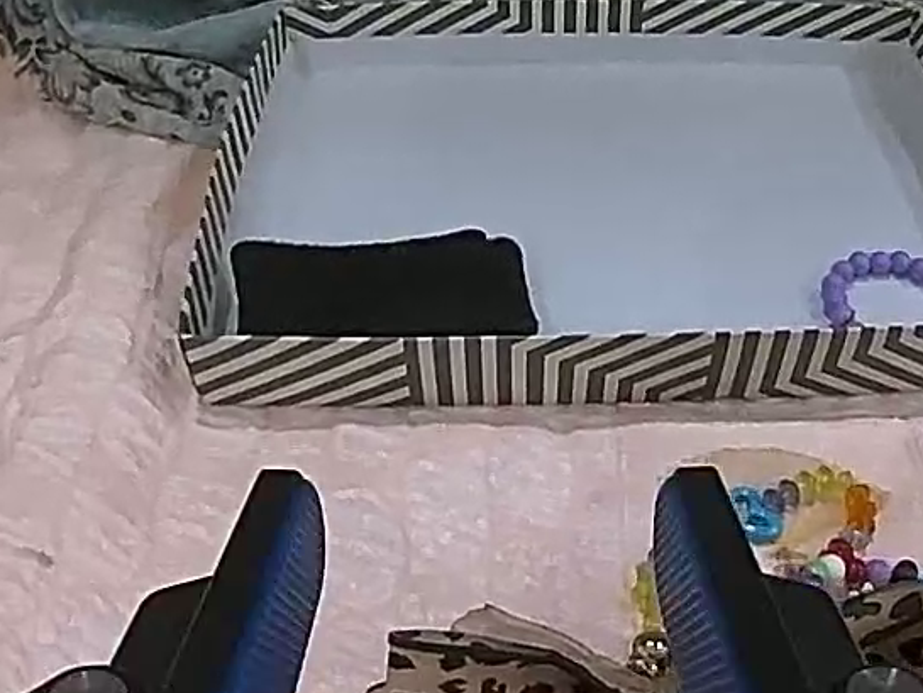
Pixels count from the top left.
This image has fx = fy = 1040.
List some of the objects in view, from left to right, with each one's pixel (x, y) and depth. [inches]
1. black folded cloth: [471, 282]; 14.7 in
2. colorful beaded bracelet: [845, 561]; 11.3 in

